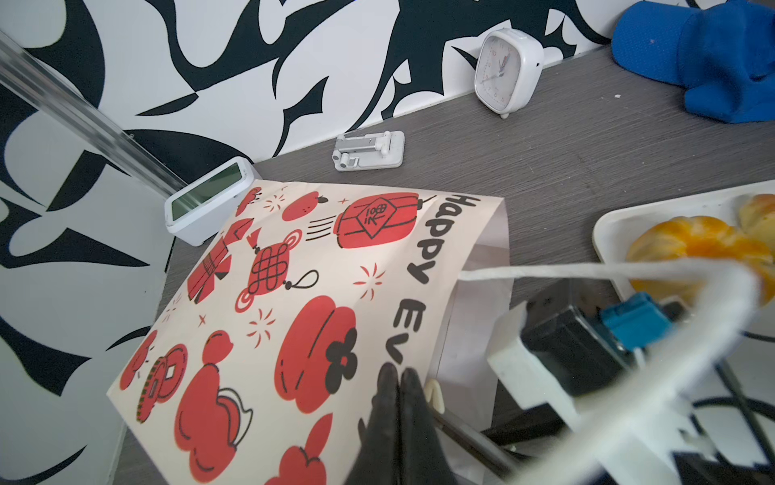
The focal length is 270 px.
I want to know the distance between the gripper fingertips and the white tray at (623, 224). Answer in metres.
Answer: Looks like 0.33 m.
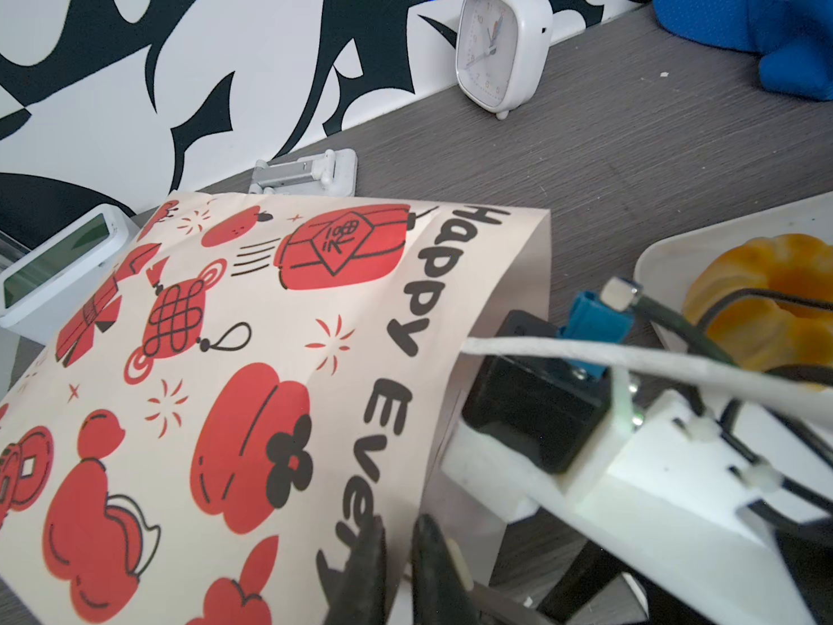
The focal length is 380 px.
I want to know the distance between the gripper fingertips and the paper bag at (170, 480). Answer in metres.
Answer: Looks like 0.10 m.
